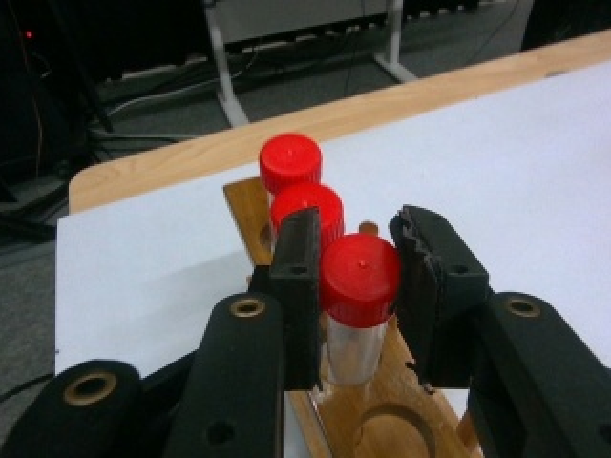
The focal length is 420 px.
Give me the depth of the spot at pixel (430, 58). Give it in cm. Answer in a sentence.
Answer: The spot at pixel (430, 58) lies at roughly 190.5cm from the camera.
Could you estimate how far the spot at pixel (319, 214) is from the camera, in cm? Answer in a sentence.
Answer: From the viewpoint of this photo, the spot at pixel (319, 214) is 9.9cm away.
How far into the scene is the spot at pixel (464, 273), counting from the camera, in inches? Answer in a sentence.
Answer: The spot at pixel (464, 273) has a depth from the camera of 2.9in.
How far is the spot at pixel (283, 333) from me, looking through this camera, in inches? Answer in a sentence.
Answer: Measured from the camera, the spot at pixel (283, 333) is 2.8in away.
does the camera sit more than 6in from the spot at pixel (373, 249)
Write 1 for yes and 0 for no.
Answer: 0
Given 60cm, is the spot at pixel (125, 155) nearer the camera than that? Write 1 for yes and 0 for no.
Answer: 0
